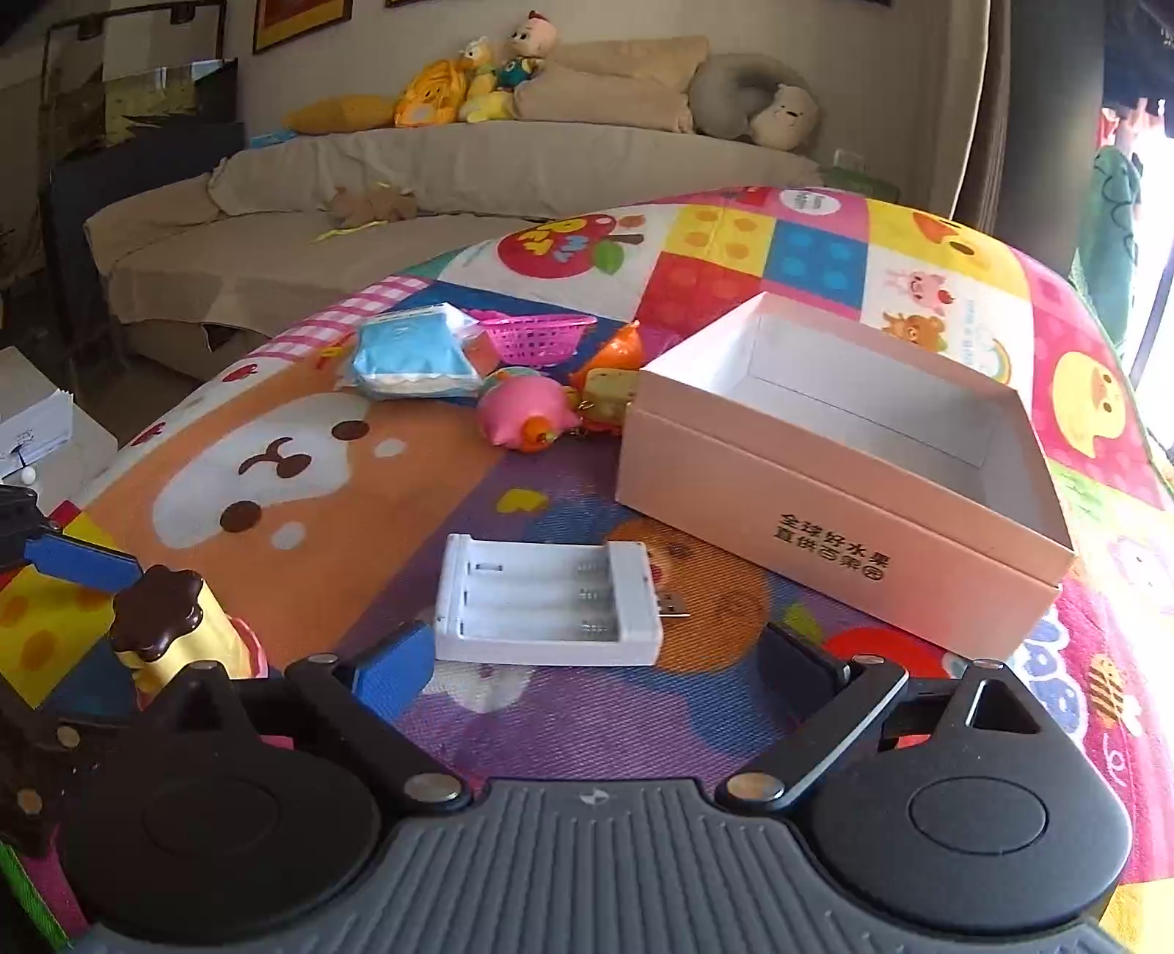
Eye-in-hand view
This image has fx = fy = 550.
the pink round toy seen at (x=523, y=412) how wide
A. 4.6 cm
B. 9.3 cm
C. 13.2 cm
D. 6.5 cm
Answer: A.
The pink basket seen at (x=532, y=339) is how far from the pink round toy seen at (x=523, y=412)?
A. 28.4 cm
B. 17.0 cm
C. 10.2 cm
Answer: C.
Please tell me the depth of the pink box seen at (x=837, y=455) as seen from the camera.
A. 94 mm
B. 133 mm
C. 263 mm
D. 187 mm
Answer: D.
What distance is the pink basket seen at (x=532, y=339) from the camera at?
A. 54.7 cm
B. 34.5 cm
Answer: B.
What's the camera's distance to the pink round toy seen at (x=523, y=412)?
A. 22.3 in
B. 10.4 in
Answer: B.
